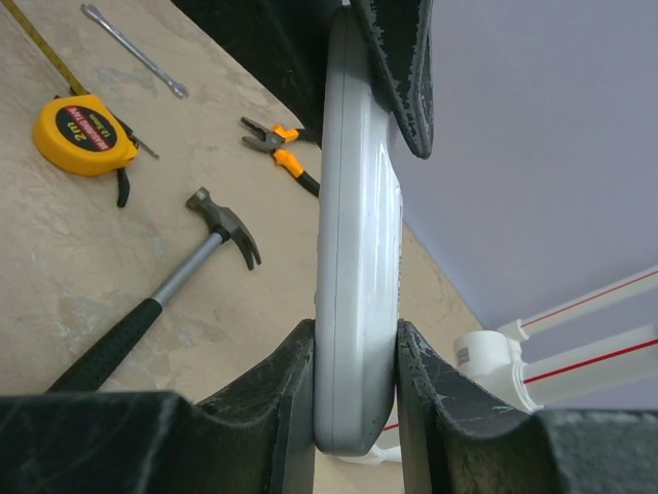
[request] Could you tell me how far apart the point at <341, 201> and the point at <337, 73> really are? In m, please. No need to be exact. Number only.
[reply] 0.04
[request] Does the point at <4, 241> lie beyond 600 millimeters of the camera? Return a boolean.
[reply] False
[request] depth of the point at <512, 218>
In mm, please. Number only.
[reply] 615
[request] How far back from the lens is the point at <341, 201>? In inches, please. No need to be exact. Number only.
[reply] 5
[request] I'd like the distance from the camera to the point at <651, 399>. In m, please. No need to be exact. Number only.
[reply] 0.64
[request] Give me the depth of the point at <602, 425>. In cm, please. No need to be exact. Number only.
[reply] 3
